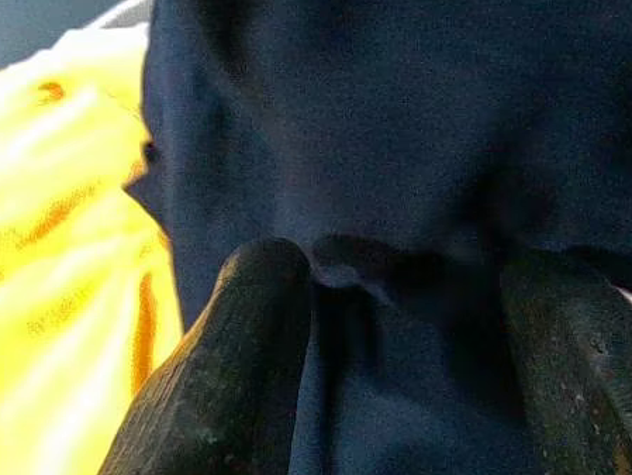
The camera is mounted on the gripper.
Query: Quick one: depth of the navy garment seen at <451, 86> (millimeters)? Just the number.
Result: 79
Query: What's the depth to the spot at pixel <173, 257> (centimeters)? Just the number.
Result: 17.1
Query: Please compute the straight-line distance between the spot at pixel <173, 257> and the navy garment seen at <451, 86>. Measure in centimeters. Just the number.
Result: 11.4
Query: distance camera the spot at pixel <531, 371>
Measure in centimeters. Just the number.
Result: 7.8
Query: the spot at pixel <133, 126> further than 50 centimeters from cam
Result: No.
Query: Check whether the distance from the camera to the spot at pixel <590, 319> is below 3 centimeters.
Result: No.
